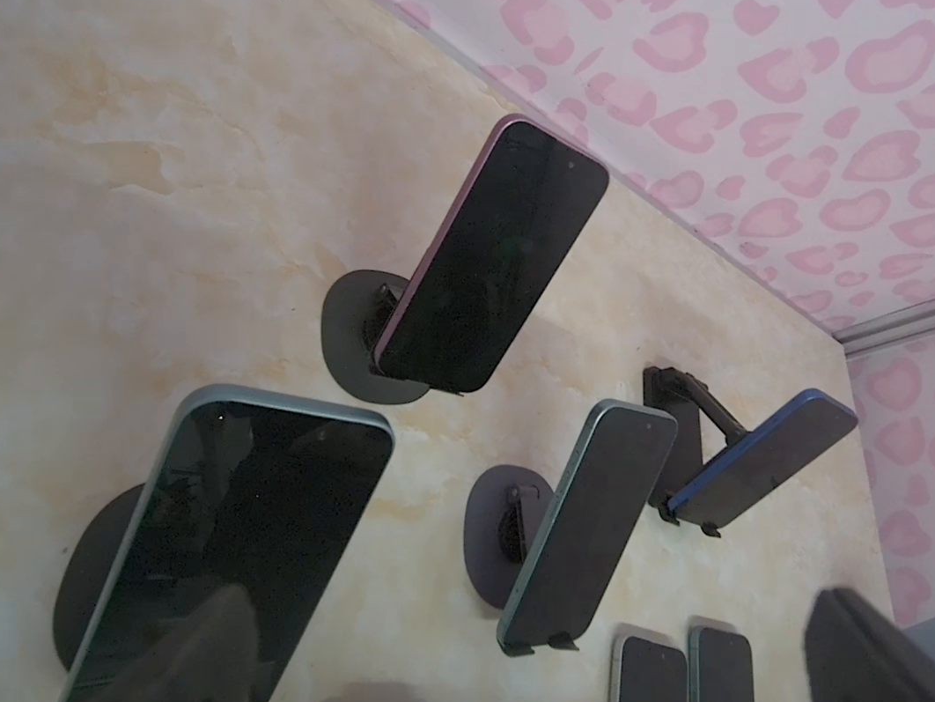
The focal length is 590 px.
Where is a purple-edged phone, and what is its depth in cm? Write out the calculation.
Location: (519, 212)
Endpoints: (424, 382), (560, 140)
Apparent span = √((560 − 424)² + (382 − 140)²) = 278 px
Physical span ≈ 14.3 cm
Depth = focal length × physical span / apparent span = 590 × 14.3 / 278 = 30.3 cm
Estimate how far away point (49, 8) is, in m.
0.315
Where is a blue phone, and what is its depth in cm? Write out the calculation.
Location: (813, 422)
Endpoints: (681, 520), (838, 402)
Apparent span = √((838 − 681)² + (520 − 402)²) = 196 px
Physical span ≈ 14.8 cm
Depth = focal length × physical span / apparent span = 590 × 14.8 / 196 = 44.6 cm
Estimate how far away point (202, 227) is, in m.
0.327
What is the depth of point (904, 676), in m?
0.073
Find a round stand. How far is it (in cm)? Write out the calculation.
Location: (355, 297)
Endpoints: (355, 270), (382, 403)
Apparent span = √((382 − 355)² + (403 − 270)²) = 136 px
Physical span ≈ 8.1 cm
Depth = focal length × physical span / apparent span = 590 × 8.1 / 136 = 35.1 cm
